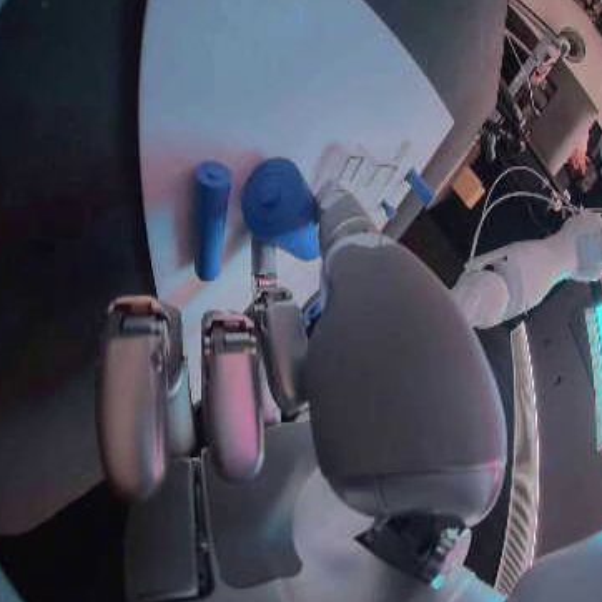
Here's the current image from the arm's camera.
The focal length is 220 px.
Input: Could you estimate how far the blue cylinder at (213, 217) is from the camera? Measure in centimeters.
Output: That's 8.3 centimeters.
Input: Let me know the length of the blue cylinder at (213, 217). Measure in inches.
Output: Looks like 1.9 inches.
